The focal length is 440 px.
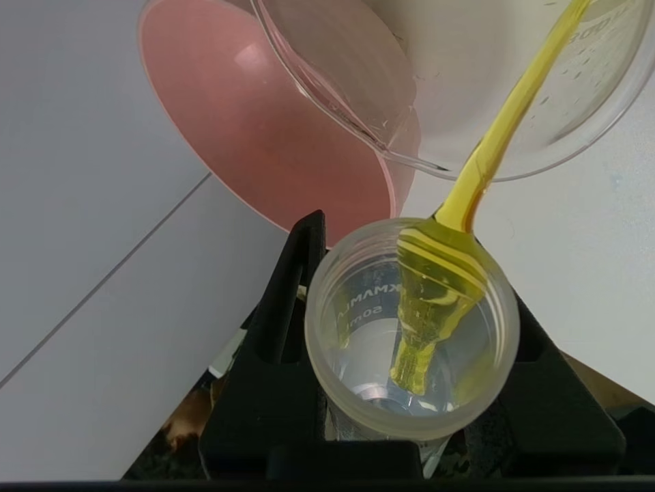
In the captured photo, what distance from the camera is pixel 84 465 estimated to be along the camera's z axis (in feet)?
1.748

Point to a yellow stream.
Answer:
(506,115)

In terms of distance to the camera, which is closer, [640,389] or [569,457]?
[569,457]

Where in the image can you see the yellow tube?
[411, 328]

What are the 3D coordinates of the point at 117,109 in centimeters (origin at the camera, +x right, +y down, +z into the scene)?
(-14.2, -9.3, 30.3)

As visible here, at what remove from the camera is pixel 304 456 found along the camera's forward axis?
0.204 ft

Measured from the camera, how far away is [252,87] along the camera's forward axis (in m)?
0.258

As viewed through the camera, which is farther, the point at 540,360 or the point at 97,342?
the point at 97,342

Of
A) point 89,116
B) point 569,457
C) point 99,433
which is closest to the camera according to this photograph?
point 569,457

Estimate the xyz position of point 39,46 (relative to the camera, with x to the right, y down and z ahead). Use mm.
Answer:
(-154, -107, 239)

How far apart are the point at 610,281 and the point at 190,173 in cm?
34.4

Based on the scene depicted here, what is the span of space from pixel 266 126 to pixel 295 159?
2.7 cm

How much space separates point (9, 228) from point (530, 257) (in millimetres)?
332

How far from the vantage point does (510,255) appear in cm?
29.1

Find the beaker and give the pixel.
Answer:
[595,115]

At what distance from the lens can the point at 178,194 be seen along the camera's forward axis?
410mm

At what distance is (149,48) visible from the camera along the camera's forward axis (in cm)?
21.0

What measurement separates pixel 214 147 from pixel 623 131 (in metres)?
0.214

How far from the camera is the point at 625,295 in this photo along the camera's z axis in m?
0.252

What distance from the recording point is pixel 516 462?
2.51 inches
